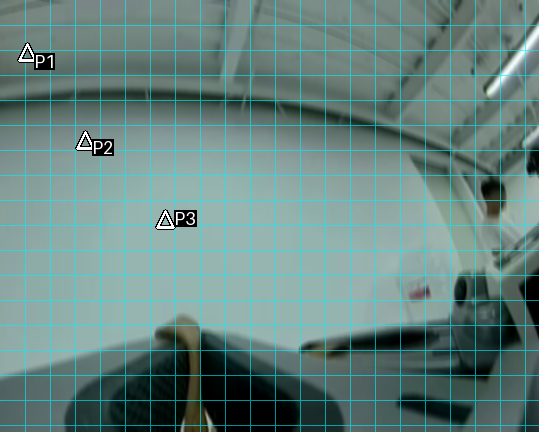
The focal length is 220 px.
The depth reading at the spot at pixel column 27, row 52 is 89.8 cm.
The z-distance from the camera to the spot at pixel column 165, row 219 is 118.8 cm.
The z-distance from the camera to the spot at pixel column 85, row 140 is 120.0 cm.
